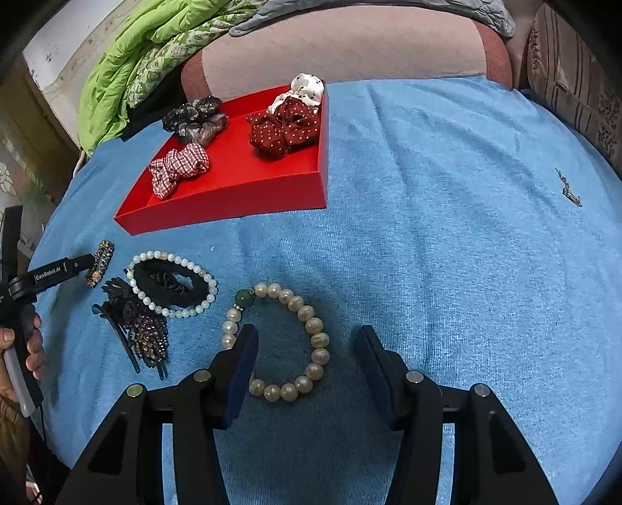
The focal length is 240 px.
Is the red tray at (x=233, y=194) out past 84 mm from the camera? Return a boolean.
True
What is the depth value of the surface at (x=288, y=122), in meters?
Roughly 0.218 m
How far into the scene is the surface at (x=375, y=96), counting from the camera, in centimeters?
Roughly 27.2 cm
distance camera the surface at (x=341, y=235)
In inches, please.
Roughly 6.4 in
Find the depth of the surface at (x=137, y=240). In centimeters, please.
Roughly 21.9 cm
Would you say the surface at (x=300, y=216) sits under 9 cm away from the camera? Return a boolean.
False
